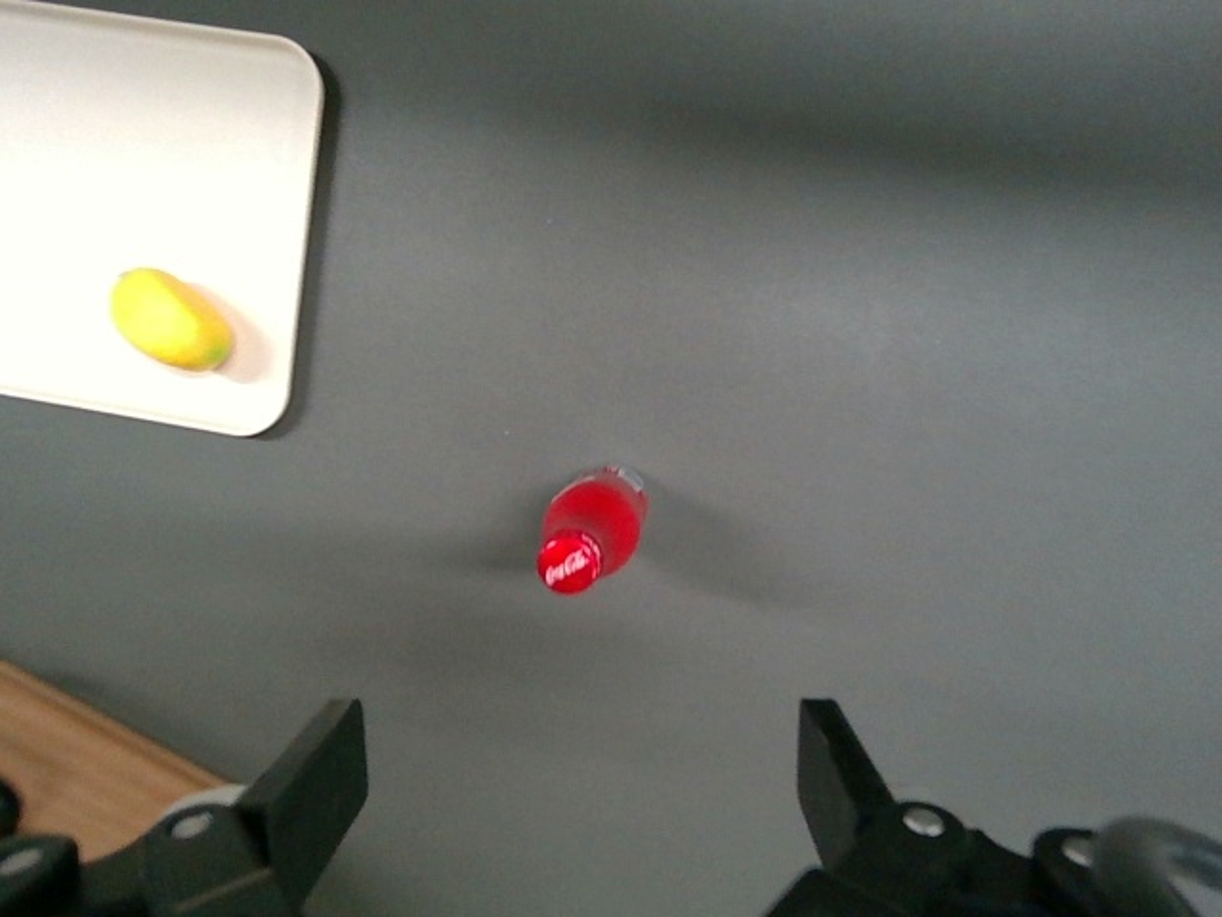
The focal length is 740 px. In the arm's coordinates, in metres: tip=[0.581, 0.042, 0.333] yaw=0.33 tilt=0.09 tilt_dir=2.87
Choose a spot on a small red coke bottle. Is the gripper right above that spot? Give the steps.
Small red coke bottle: at (596, 516)
Where the gripper would land: (636, 524)
Gap right in the picture ≈ -0.016 m
Gap up in the picture ≈ 0.011 m
Picture right, in the arm's axes = (cos(yaw), sin(yaw)) = (cos(0.33), sin(0.33)) = (0.946, 0.324)
Picture up, in the arm's axes = (-sin(yaw), cos(yaw)) = (-0.324, 0.946)
Move = gap right * picture right + gap up * picture up = -0.016 * (0.946, 0.324) + 0.011 * (-0.324, 0.946) = (-0.019, 0.005) m
Target = tip + move = (0.581, 0.042) + (-0.019, 0.005) = (0.562, 0.047) m
Length of the move = sqrt((-0.019)^2 + 0.005^2) = 0.01965 m
Lined up (within 0.02 m)? 0.01965 < 0.02, so yes
